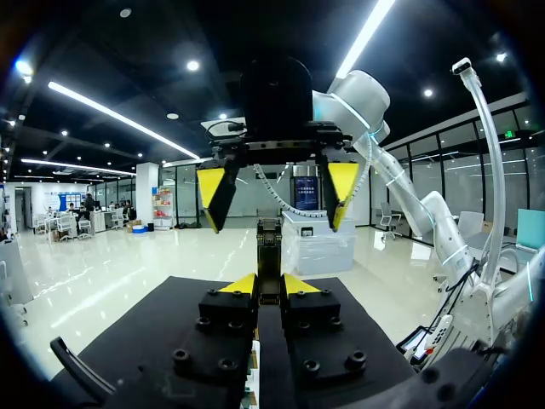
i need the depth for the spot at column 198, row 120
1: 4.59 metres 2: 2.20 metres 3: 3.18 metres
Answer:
3
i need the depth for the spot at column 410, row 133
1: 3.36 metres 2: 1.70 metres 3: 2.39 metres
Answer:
1
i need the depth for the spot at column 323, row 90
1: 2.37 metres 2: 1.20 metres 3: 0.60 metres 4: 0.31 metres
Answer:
1
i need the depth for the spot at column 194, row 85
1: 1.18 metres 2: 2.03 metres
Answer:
2
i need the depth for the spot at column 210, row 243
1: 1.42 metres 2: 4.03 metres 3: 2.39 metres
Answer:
2
